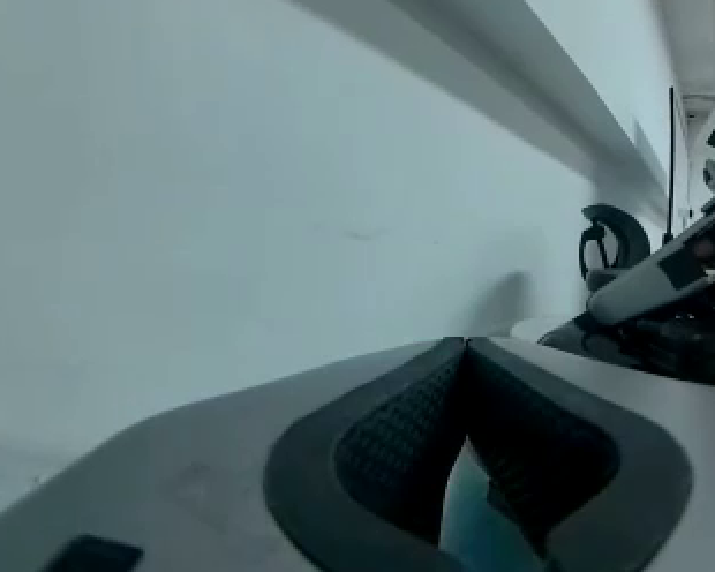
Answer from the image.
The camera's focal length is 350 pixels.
- depth reading for the spot at x=423, y=254 (cm): 60.4
- depth reading for the spot at x=137, y=54 (cm): 29.8
- depth reading for the spot at x=580, y=287 (cm): 111.5
- depth reading for the spot at x=414, y=337 (cm): 63.8
- depth reading for the spot at x=370, y=118 (cm): 47.4
- depth reading for the spot at x=300, y=47 (cm): 38.5
- the spot at x=506, y=31 z-depth (cm): 48.9
- est. distance the spot at x=137, y=54 to the spot at x=506, y=31 (cm): 60.0
